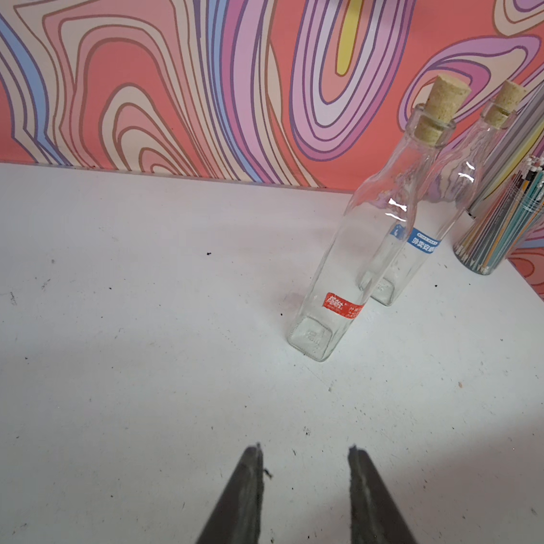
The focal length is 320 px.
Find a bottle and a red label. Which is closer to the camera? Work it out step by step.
Bottle: at (382, 205), depth ≈ 24.4 cm
Red label: at (333, 304), depth ≈ 30.5 cm
Compare the depths: 24.4 < 30.5
Answer: bottle
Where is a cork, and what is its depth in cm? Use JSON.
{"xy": [449, 93], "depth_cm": 19.8}
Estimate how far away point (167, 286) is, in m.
0.377
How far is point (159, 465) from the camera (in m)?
0.265
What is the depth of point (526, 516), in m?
0.336
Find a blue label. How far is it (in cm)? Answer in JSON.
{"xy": [430, 241], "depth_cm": 38.5}
